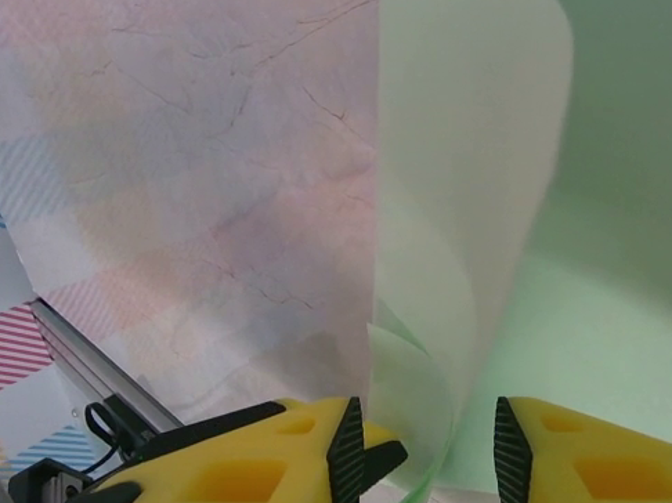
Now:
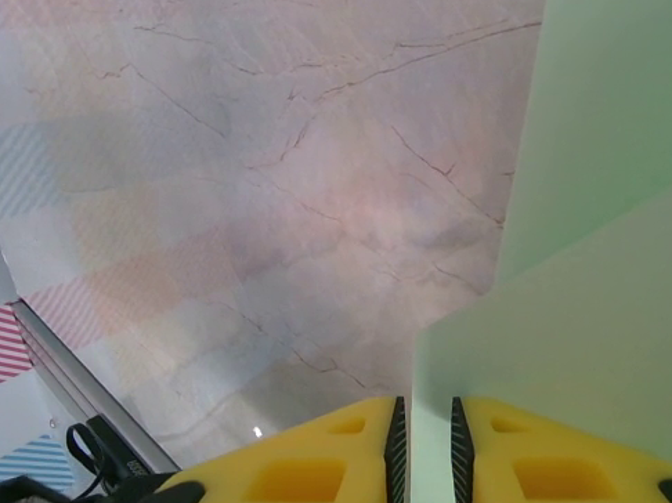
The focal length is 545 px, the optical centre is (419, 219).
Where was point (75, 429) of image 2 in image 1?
[92, 407]
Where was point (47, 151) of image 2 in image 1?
[50, 149]
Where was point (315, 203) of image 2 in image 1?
[259, 158]
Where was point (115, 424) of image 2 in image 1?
[130, 401]
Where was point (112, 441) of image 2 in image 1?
[127, 415]
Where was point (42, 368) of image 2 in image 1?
[61, 361]
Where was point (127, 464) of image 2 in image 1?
[142, 434]
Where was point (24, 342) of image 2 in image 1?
[43, 338]
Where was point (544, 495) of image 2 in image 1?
on the gripper
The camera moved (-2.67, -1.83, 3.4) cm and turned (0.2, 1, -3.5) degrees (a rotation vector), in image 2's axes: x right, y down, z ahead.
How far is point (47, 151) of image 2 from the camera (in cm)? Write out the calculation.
Same point in image 1: (50, 149)
Lens distortion: small
With the camera's turn undone = (50, 149) rotated by (-0.2, -1, 3.5) degrees = (41, 127)
Parallax in y = 127 - 151 = -24 px
Pixels from centre = 127 - 219 = -92 px
Depth = (focal length * move down - pixels from centre * move ahead) / parallax = (545 * (-1.83) - (-92) * 3.4) / (-24) = (-997.35 - (-312.8)) / (-24) = -684.55 / (-24) = 28.5 cm
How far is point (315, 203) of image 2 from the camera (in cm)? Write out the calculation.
Same point in image 1: (259, 158)
Lens distortion: small
With the camera's turn undone = (259, 158) rotated by (-0.2, -1, 3.5) degrees = (253, 150)
Parallax in x = 253 - 315 = -62 px
Pixels from centre = 253 - 419 = -166 px
Depth = (focal length * move right - pixels from centre * move ahead) / parallax = (545 * (-2.67) - (-166) * 3.4) / (-62) = (-1455.15 - (-564.4)) / (-62) = -890.75 / (-62) = 14.4 cm
